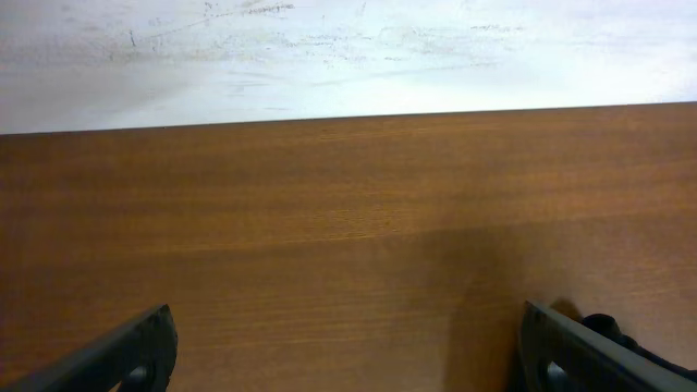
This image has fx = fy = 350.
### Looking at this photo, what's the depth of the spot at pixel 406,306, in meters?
0.377 m.

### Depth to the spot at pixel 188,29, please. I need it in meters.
0.281 m.

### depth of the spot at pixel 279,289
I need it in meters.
0.370 m.

